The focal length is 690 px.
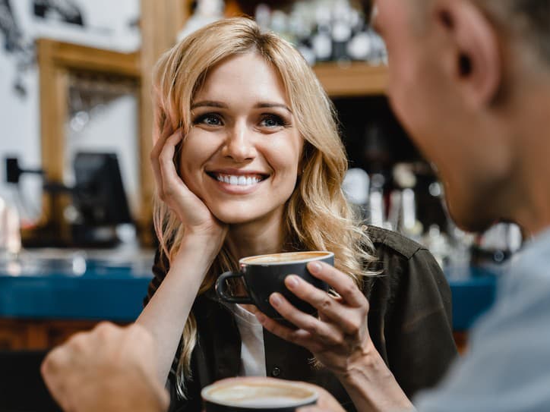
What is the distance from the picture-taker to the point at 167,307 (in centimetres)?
112

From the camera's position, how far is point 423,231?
9.86ft

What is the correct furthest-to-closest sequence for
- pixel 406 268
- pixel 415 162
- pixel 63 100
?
pixel 63 100 > pixel 415 162 > pixel 406 268

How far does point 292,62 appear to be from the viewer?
4.27 feet

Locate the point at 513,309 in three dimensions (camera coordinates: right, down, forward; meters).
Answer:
(0.15, 0.07, 0.43)

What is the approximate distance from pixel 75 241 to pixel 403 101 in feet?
11.3

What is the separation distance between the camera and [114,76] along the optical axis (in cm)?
430

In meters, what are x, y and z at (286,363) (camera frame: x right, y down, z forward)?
(0.02, 0.28, 1.24)

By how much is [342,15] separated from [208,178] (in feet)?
7.74

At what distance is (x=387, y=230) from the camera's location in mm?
1382

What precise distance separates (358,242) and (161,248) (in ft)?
1.38

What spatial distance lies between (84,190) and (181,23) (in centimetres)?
102

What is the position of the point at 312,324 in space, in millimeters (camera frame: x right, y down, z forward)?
(51, 160, 935)

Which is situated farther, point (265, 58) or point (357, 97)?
point (357, 97)

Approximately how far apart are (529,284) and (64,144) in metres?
4.26

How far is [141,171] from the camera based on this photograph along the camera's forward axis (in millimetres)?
4382

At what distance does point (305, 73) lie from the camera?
132cm

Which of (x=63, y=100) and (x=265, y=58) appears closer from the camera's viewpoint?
(x=265, y=58)

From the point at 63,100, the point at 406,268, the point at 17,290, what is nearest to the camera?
the point at 406,268

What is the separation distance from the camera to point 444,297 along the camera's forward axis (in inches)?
50.7

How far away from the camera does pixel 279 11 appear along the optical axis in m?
3.70

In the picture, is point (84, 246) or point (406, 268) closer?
point (406, 268)

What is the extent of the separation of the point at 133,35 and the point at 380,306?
4295 mm
